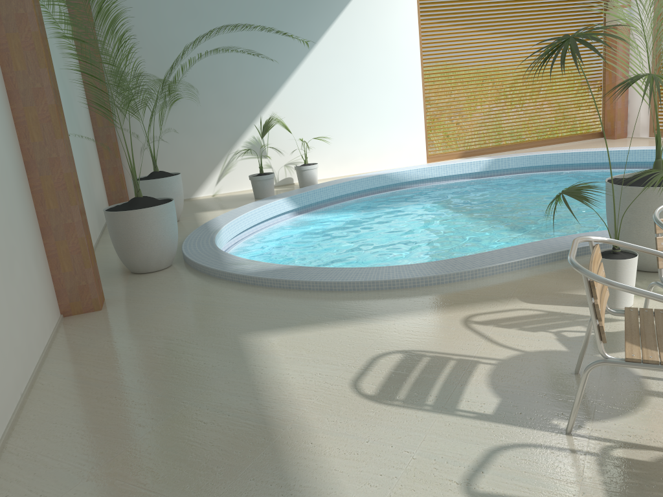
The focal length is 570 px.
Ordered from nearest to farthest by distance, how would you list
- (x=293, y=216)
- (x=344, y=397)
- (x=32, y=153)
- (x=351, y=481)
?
(x=351, y=481), (x=344, y=397), (x=32, y=153), (x=293, y=216)

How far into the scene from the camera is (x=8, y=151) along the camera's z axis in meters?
3.86

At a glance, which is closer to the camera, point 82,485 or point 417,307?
point 82,485

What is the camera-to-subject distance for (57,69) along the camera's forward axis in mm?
6525

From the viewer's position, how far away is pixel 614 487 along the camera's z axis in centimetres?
207

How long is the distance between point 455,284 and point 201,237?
3.21 m

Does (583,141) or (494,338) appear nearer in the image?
(494,338)

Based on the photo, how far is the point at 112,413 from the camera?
2976 mm

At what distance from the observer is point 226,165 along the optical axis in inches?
388

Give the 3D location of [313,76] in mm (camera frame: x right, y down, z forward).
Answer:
(-319, -2982, 9924)

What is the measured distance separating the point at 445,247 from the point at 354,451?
13.3 ft

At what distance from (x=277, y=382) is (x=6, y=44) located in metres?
3.07

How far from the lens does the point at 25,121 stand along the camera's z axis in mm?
4156

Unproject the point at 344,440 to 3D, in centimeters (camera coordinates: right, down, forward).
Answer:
(6, 84, 253)

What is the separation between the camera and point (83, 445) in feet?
8.89

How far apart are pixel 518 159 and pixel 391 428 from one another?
8.54 meters

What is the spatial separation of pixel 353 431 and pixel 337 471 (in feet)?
0.94

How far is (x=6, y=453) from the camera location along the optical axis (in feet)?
8.88

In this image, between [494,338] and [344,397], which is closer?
[344,397]

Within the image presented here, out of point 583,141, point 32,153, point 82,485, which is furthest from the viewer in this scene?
point 583,141

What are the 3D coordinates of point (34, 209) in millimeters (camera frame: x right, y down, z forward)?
(-2215, -287, 4285)

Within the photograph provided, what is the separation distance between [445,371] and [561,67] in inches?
68.1

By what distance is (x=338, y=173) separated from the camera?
411 inches
